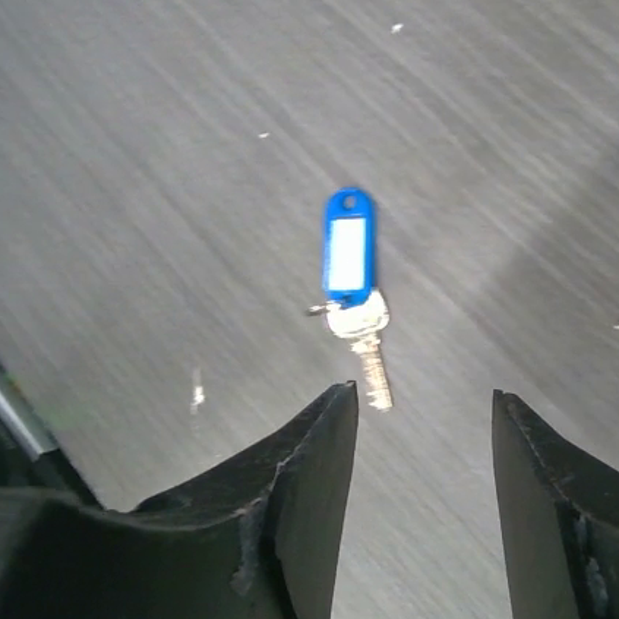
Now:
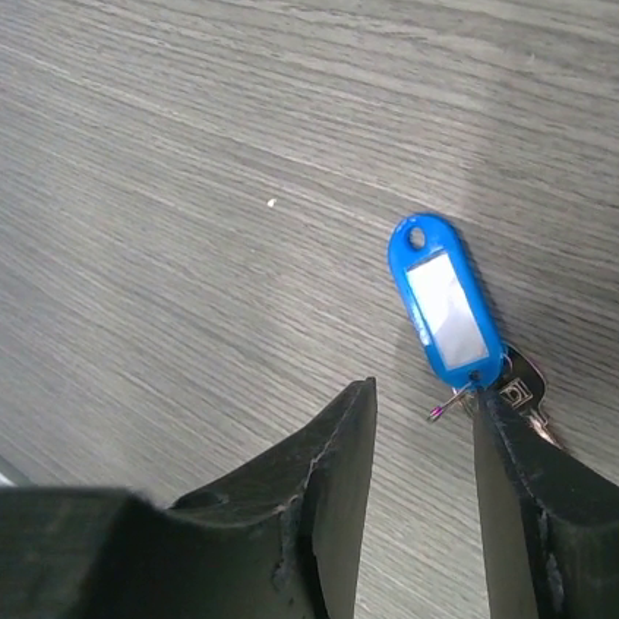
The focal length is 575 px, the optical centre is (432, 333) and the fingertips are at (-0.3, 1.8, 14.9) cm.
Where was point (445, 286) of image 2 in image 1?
[354, 239]
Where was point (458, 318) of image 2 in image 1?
[353, 262]
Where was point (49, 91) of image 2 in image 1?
out of view
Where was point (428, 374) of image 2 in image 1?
[317, 287]
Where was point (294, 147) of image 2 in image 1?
[297, 110]
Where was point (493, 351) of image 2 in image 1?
[365, 288]
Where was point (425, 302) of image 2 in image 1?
[335, 243]
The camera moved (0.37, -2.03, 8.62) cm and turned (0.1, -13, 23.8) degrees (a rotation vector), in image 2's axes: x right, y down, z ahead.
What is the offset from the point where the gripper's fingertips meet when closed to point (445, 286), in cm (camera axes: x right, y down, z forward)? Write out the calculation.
Same point in image 1: (354, 239)
Lens distortion: small
Without the rotation = (354, 239) rotated by (-0.1, 13, -23.8) degrees = (451, 254)
Disparity in y = 254 − 286 = -32 px
Pixels from centre = 254 − 333 = -79 px
Depth = (focal length × move down − pixels from centre × move ahead) / disparity = (575 × (-2.03) − (-79) × 8.62) / (-32) = (-1167.25 − (-680.98)) / (-32) = -486.27 / (-32) = 15.2 cm
Right of the camera = (x − centre x) × depth / focal length = (445 − 432) × 15.2 / 575 = 0.3 cm
Down from the camera = (y − centre y) × depth / focal length = (286 − 333) × 15.2 / 575 = -1.2 cm
Offset = (right, down, depth) − fingertips = (0.3, -1.2, 15.2) − (-0.3, 1.8, 14.9) = (0.6, -3.0, 0.3) cm
Between the fingers? no
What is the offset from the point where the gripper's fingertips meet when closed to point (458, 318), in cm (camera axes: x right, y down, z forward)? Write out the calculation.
Same point in image 1: (353, 262)
Lens distortion: small
Without the rotation = (353, 262) rotated by (-0.1, 13, -23.8) degrees = (459, 275)
Disparity in y = 275 − 318 = -43 px
Pixels from centre = 275 − 333 = -58 px
Depth = (focal length × move down − pixels from centre × move ahead) / disparity = (575 × (-2.03) − (-58) × 8.62) / (-43) = (-1167.25 − (-499.96)) / (-43) = -667.29 / (-43) = 15.5 cm
Right of the camera = (x − centre x) × depth / focal length = (458 − 432) × 15.5 / 575 = 0.7 cm
Down from the camera = (y − centre y) × depth / focal length = (318 − 333) × 15.5 / 575 = -0.4 cm
Offset = (right, down, depth) − fingertips = (0.7, -0.4, 15.5) − (-0.3, 1.8, 14.9) = (1.0, -2.2, 0.6) cm
Between the fingers? no
